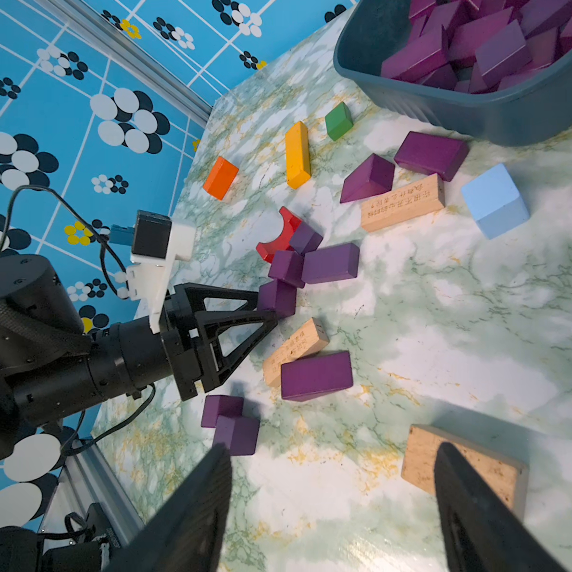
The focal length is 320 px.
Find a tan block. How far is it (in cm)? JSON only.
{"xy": [413, 200], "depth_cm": 26.7}
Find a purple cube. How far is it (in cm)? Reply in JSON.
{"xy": [313, 376], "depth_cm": 27.3}
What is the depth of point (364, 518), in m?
0.222
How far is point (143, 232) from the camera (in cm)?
25.9
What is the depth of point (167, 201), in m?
0.735
